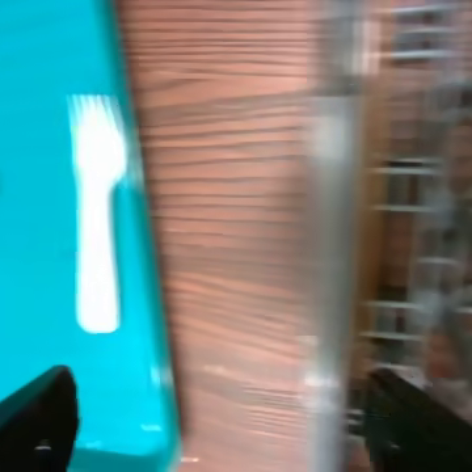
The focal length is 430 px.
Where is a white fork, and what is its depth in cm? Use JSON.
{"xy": [98, 142], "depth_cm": 26.0}
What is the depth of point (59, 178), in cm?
28.0
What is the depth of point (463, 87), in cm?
19.9
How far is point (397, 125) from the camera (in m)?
0.211
